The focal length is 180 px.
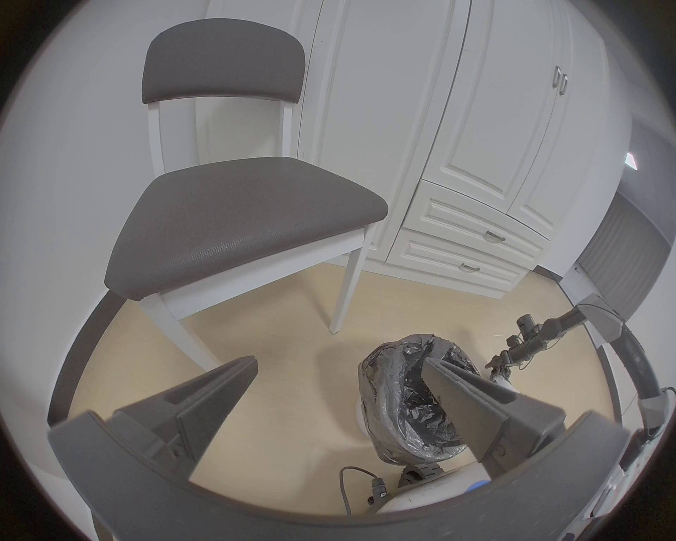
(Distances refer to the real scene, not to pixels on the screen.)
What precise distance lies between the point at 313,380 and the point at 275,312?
0.839 ft

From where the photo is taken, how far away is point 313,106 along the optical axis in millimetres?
408

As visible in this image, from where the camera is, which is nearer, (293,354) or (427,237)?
(293,354)

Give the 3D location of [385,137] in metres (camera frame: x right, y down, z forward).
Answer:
(0.139, -0.391, 0.454)

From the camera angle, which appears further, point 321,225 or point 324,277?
point 324,277

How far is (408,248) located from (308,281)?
426 mm

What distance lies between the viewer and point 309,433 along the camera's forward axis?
1.157 feet

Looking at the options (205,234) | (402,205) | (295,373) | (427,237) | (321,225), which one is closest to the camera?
(205,234)

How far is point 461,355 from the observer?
1.024ft

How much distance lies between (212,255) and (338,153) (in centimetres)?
51.5

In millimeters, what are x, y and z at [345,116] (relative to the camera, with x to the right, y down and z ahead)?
(22, -441, 424)

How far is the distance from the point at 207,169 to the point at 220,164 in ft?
0.14

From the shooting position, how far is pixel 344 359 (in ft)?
1.70

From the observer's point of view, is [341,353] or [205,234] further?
[341,353]

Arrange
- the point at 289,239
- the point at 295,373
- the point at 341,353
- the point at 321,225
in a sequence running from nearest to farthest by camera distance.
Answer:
the point at 289,239 → the point at 321,225 → the point at 295,373 → the point at 341,353

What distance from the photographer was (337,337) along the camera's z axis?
56.7 centimetres

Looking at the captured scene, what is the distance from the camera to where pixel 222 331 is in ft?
1.63

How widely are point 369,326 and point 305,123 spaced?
686 mm

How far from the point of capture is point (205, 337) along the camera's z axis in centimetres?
46.9

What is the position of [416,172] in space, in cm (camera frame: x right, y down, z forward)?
(25.1, -31.2, 51.0)

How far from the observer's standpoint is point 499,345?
0.62m

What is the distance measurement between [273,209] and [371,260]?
0.63 metres

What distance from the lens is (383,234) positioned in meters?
0.68
